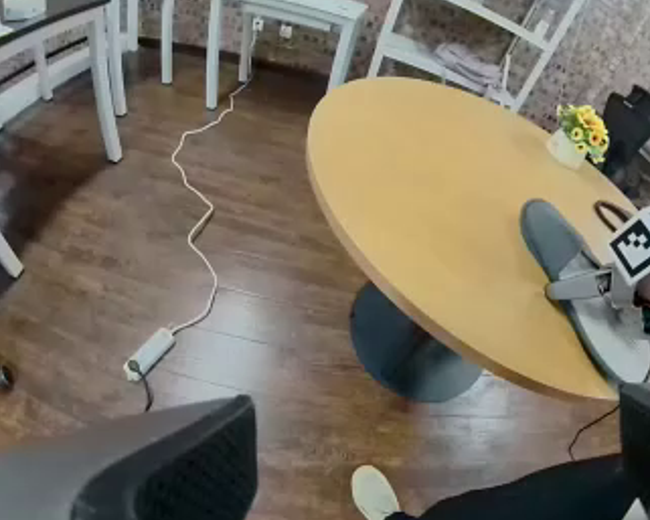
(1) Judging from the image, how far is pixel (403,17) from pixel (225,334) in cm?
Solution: 243.3 cm
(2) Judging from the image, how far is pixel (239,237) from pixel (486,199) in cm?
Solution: 110.1 cm
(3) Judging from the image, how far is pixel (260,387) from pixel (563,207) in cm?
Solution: 102.6 cm
